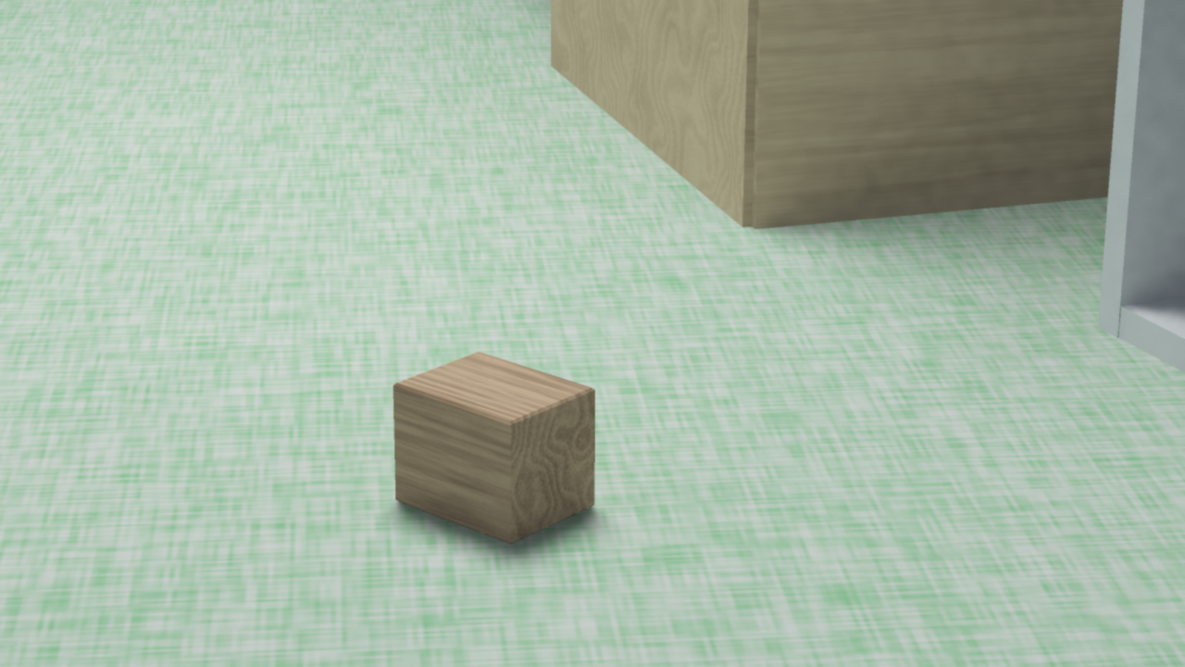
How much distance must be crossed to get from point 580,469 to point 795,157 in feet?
0.884

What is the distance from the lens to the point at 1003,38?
0.938 metres

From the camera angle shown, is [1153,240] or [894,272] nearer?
[1153,240]

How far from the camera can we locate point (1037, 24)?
3.085ft

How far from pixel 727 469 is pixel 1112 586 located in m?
0.121

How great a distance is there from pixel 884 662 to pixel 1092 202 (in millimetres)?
393

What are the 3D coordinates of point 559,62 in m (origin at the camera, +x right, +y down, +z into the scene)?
(-0.015, -0.121, 1.145)

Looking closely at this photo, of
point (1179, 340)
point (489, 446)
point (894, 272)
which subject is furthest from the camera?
point (894, 272)

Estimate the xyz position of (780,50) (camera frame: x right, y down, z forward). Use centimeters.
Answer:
(6.7, -10.1, 91.3)

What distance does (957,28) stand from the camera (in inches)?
36.66

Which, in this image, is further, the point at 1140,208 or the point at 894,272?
the point at 894,272

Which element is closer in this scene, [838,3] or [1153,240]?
[1153,240]

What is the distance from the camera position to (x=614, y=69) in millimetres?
1067

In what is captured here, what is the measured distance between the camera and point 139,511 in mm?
696

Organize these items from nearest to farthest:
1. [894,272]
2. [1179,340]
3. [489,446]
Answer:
1. [489,446]
2. [1179,340]
3. [894,272]

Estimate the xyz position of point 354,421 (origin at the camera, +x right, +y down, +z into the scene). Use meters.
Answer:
(-0.070, 0.026, 0.758)

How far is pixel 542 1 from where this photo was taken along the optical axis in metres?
1.283

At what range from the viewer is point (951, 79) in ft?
3.075

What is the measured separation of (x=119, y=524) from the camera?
0.688 metres

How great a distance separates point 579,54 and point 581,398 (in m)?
0.452

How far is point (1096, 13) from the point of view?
946 millimetres

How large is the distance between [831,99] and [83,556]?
36.6 cm

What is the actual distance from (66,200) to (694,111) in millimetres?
239
